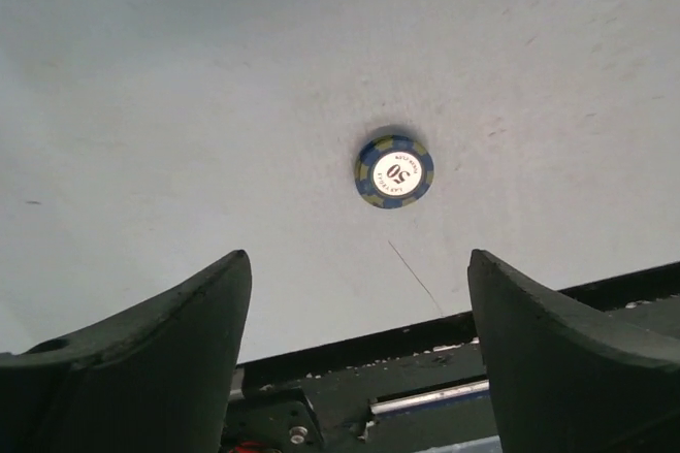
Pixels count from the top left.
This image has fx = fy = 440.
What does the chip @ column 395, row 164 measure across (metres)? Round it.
0.04 m
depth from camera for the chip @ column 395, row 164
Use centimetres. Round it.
24 cm
